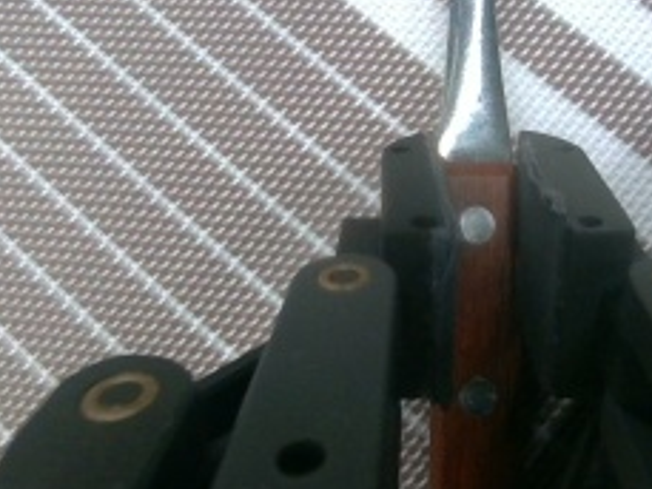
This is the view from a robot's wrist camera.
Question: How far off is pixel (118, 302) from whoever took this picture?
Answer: 4.5 in

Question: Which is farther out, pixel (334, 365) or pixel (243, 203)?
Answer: pixel (243, 203)

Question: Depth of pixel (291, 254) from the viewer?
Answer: 4.3 in

